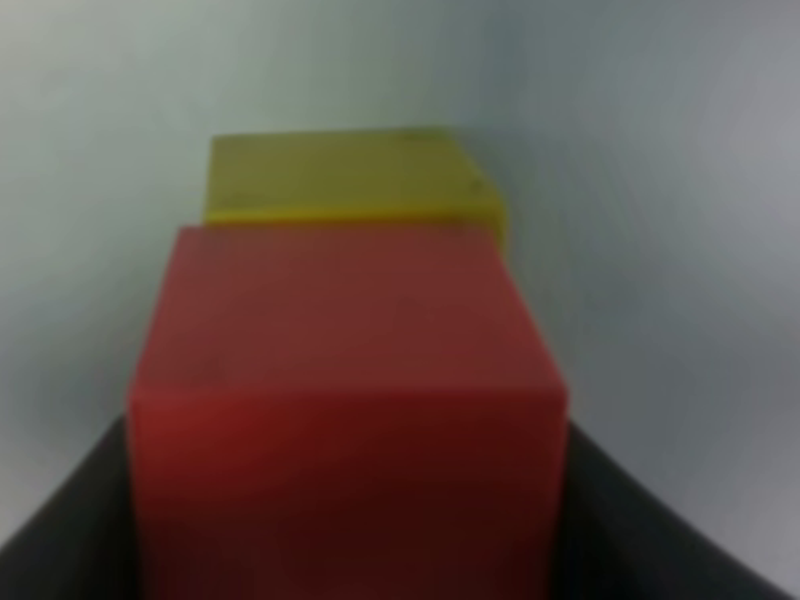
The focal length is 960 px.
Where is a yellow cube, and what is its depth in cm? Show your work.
Location: (337, 176)
Edges: (208, 167), (498, 192)
Size in pixels = sqrt((498 - 208)^2 + (192 - 167)^2) = 291 px
Physical size: about 4.4 cm
Depth = focal length * physical size / size in pixels = 960 * 4.4 / 291 = 14.5 cm
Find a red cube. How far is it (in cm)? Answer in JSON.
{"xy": [344, 393], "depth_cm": 9.7}
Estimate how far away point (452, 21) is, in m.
0.16
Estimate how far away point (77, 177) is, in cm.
16.3
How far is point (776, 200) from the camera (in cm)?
17.2
